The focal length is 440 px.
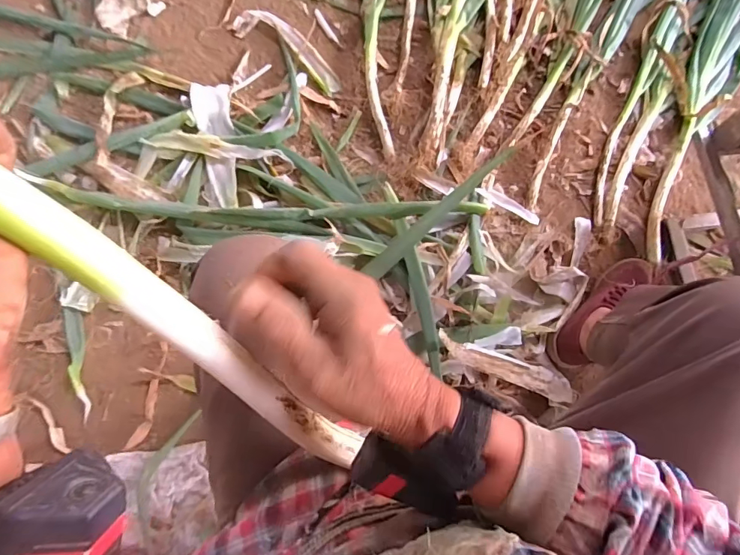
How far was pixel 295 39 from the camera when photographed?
0.88 meters

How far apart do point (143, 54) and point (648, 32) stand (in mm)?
995

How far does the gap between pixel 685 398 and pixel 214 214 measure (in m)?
0.71

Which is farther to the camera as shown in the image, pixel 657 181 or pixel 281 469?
pixel 657 181

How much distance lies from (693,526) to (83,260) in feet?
1.06

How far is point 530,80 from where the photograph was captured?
841 millimetres

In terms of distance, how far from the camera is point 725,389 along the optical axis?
0.34m

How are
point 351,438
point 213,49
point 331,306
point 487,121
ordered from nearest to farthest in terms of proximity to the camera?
1. point 331,306
2. point 351,438
3. point 487,121
4. point 213,49

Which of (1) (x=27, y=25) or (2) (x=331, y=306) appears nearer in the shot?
(2) (x=331, y=306)

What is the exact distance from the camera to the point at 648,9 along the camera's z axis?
32.44 inches

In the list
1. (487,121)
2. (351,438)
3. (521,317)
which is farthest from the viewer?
(487,121)

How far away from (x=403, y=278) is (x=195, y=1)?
716 millimetres

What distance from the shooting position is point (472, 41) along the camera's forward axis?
84.7cm

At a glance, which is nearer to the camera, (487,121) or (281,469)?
(281,469)

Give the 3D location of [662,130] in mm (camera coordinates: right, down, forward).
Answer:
(583, -292, 810)

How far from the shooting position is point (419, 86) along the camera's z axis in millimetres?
863

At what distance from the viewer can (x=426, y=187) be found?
0.80 meters

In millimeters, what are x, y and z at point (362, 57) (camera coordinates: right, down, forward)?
(-10, -443, 883)

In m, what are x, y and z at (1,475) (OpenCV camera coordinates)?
(-0.131, 0.071, 0.179)

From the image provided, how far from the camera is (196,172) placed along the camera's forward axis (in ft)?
2.71

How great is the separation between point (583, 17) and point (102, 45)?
3.086 ft

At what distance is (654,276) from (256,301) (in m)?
0.76

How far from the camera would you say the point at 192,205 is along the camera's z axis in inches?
31.24
